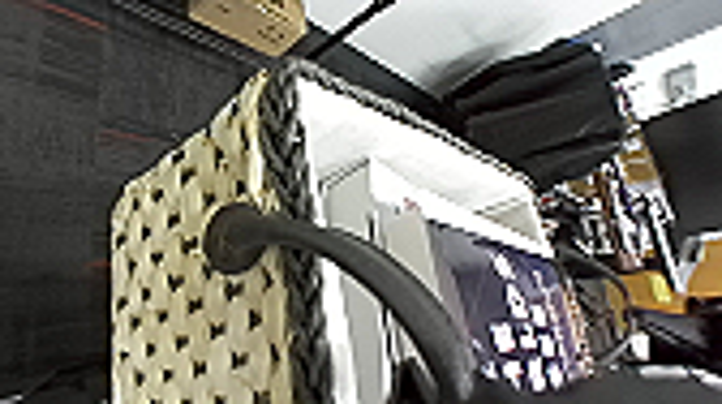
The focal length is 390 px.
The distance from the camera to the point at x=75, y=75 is 0.92 m.
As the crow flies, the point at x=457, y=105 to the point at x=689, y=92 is 1.56 m.
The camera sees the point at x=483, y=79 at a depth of 1.72 m.
